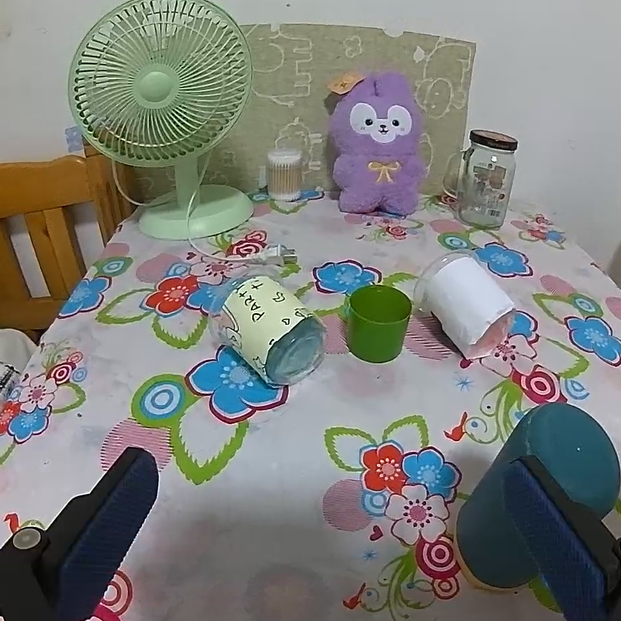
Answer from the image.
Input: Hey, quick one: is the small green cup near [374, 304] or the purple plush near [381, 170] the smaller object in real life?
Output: the small green cup
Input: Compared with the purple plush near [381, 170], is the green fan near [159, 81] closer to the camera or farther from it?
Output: closer
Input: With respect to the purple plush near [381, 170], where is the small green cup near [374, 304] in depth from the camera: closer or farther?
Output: closer
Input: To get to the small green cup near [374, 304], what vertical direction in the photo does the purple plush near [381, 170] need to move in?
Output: down
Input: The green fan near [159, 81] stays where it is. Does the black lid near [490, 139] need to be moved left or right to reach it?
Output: left
